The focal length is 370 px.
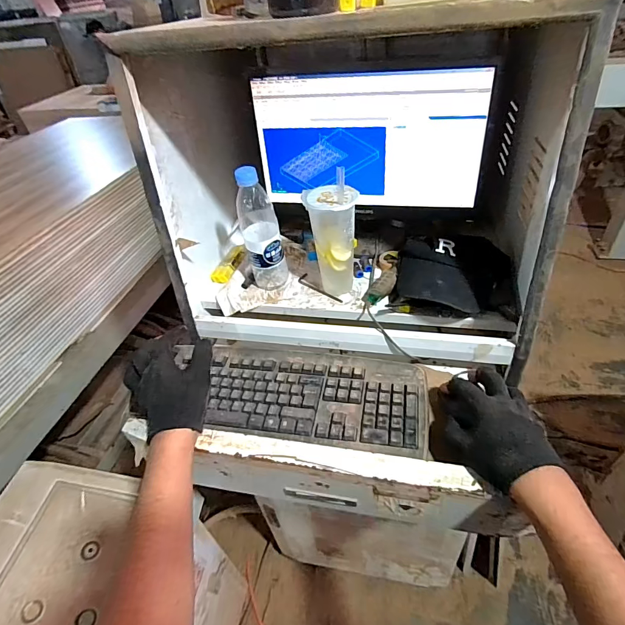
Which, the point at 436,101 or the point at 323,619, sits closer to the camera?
the point at 436,101

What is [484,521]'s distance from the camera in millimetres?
467

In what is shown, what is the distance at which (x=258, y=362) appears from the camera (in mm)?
634

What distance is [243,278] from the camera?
28.51 inches

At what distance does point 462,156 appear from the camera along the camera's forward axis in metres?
0.62

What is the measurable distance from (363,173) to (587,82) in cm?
39.8

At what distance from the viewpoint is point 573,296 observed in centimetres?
222.8

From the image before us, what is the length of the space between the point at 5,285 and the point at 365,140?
1425 mm

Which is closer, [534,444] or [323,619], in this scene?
[534,444]

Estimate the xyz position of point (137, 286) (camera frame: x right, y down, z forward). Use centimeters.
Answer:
(-83.2, -13.3, 183.3)

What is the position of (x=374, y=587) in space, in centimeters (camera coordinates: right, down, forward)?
(21.8, 93.1, 136.2)

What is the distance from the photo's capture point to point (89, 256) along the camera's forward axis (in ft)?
5.46

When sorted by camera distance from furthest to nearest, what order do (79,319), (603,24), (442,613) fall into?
(79,319)
(442,613)
(603,24)

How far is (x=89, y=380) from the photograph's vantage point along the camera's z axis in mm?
1597

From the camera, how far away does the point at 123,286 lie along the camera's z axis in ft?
5.76

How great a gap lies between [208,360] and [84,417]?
1660 mm

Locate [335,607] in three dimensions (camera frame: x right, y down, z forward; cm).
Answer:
(7.9, 94.9, 130.5)

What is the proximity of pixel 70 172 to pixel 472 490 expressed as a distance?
2.75 metres

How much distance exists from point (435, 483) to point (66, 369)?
1.52 metres

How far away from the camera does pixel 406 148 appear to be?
2.106 feet

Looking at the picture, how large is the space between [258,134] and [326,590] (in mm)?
1422

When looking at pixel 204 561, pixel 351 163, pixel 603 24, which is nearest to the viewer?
pixel 603 24

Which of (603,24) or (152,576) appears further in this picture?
(152,576)
